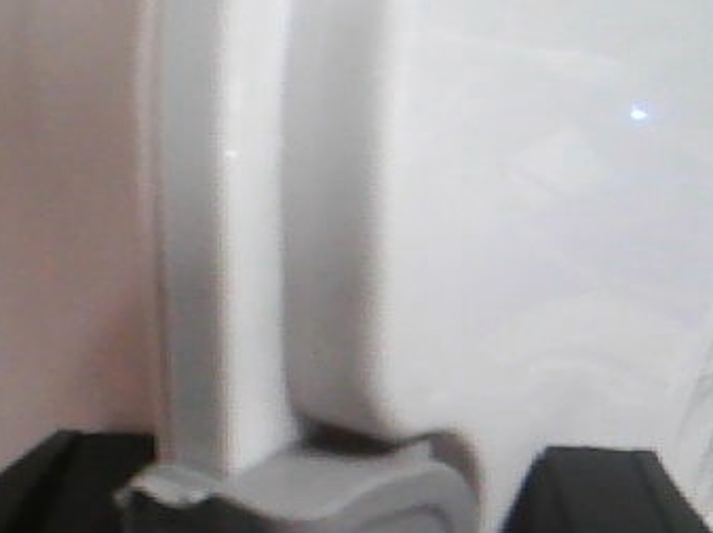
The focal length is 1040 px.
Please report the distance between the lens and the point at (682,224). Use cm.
Somewhere near 14 centimetres.

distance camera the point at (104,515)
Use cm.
About 9 centimetres from the camera.

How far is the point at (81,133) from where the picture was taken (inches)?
About 4 inches.

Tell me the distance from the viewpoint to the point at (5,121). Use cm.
About 10 centimetres from the camera.

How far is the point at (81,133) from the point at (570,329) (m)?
Estimated: 0.06 metres.

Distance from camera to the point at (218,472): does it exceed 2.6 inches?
yes

